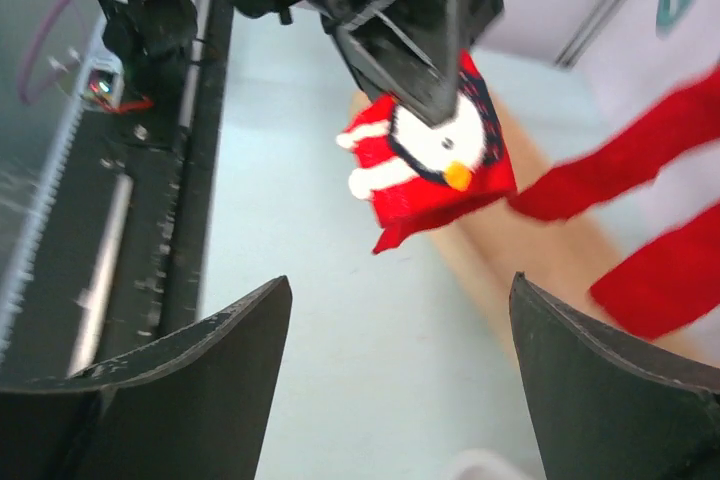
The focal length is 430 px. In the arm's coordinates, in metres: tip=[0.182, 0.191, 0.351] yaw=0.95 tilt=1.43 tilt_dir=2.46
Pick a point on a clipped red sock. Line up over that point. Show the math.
Clipped red sock: pixel (433, 172)
Where the gripper would land: (276, 420)
Offset right in the image ≈ 0.018 m
Offset up in the image ≈ 0.061 m
Image right, in the arm's axes = (cos(yaw), sin(yaw)) = (cos(0.95), sin(0.95)) = (0.582, 0.813)
Image up, in the arm's axes = (-sin(yaw), cos(yaw)) = (-0.813, 0.582)
Move = offset right · image right + offset up · image up = 0.018 · (0.582, 0.813) + 0.061 · (-0.813, 0.582) = (-0.039, 0.050) m
Goal = tip + move = (0.182, 0.191) + (-0.039, 0.050) = (0.143, 0.241) m
Distance to move = √((-0.039)² + 0.050²) = 0.063 m
Lined up to begin with (within 0.02 m)? 0.063 ≥ 0.02, so no
